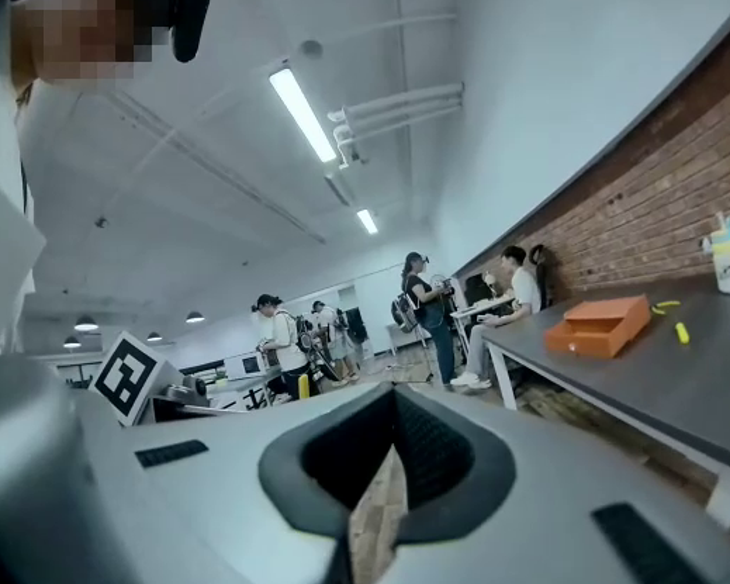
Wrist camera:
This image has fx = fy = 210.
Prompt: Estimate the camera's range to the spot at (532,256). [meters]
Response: 1.355

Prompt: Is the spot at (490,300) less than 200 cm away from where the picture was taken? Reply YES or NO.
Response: NO

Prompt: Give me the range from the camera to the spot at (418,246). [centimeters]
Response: 496.4

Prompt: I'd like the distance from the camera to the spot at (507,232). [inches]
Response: 68.7

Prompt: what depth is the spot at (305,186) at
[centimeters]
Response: 316.4

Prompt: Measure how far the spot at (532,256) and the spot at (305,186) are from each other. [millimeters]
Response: 3245

